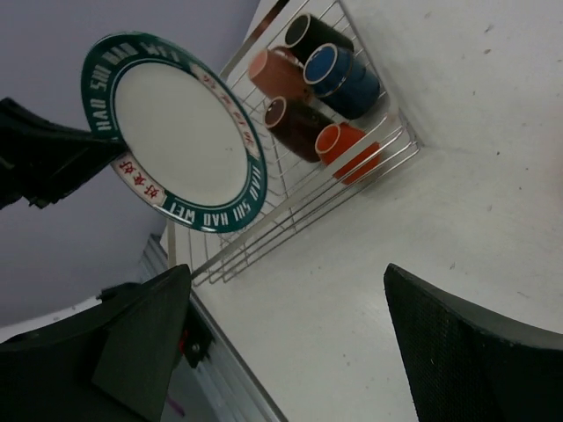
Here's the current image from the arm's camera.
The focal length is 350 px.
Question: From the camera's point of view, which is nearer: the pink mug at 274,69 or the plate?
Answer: Pretty sure it's the plate.

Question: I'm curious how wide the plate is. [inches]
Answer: 7.5 inches, roughly.

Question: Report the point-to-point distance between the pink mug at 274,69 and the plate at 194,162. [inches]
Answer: 8.0 inches

